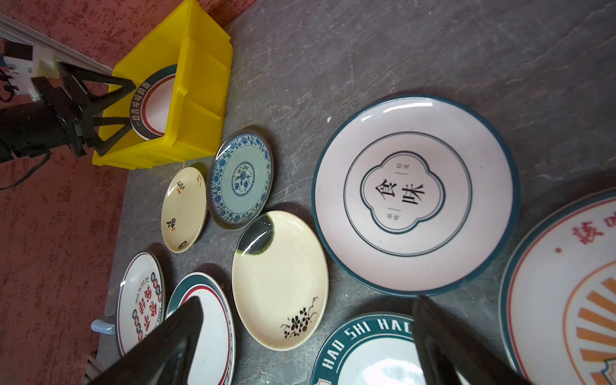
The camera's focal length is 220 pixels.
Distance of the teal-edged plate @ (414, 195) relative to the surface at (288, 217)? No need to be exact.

~14 cm

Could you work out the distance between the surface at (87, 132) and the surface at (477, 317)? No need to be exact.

~50 cm

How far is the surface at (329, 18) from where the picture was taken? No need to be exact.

~32 cm

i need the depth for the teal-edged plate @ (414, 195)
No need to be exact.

~21 cm

